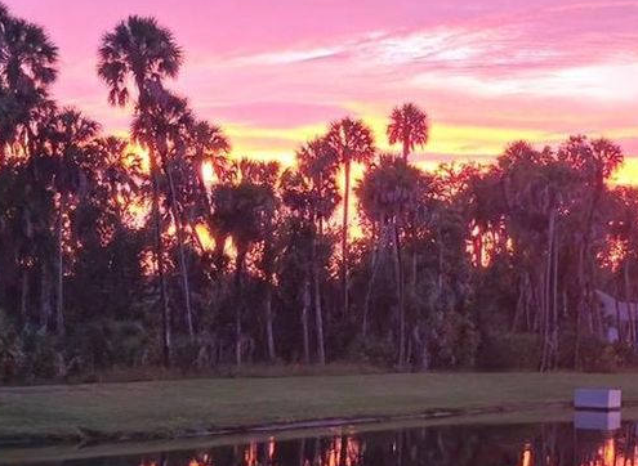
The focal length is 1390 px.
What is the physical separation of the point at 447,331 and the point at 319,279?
24.0 ft

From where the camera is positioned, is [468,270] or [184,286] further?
[468,270]

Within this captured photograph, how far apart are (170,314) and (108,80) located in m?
12.9

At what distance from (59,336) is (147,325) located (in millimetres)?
12225

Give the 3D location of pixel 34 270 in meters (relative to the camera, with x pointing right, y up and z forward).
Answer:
(-12.26, -1.62, 59.47)

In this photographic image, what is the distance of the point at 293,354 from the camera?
64.8 meters

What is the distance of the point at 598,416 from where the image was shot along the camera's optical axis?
1761 inches

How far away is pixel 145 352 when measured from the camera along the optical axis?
49835mm

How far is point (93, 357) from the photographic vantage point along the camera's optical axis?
47.9 m

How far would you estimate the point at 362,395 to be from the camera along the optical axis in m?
45.8

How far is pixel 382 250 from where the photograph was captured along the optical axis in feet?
228

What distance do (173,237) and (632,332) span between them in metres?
27.2

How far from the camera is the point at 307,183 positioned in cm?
6357

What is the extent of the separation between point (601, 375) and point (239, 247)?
17603 mm

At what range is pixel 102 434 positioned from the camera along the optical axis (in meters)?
32.4

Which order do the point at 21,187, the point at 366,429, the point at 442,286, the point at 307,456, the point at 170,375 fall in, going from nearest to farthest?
the point at 307,456 → the point at 366,429 → the point at 170,375 → the point at 21,187 → the point at 442,286

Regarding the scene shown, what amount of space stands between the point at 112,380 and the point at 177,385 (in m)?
2.63

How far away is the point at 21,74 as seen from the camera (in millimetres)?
56777

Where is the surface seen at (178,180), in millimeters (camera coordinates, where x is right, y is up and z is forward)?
(-6218, 2314, 61727)

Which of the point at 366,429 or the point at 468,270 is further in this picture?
the point at 468,270

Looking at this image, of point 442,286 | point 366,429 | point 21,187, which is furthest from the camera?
point 442,286

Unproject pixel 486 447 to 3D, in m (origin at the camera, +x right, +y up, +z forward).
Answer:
(3.94, -5.05, 32.85)

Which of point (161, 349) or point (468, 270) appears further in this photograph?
point (468, 270)
